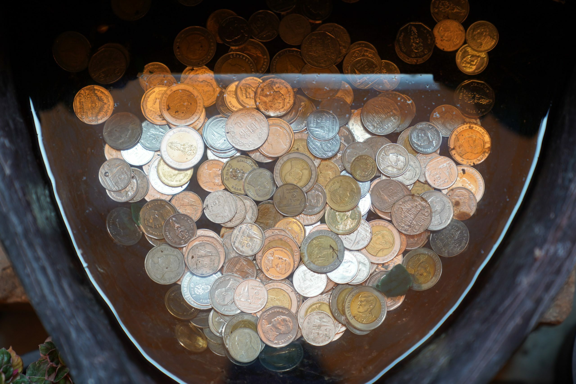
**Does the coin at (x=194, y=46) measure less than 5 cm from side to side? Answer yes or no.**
Yes.

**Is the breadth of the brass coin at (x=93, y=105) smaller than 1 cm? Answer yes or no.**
No.

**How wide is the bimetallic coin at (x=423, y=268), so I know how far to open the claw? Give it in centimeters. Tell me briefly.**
About 2.5 cm across.

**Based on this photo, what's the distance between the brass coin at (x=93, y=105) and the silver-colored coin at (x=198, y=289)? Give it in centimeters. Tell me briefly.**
Approximately 12.7 cm.

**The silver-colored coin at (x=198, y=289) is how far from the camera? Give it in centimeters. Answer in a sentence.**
I'd say 25.3 cm.

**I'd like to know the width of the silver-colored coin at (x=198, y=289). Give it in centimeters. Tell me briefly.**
1.9 cm

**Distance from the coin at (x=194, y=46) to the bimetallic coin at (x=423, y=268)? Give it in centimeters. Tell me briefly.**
About 19.2 cm, straight-line.

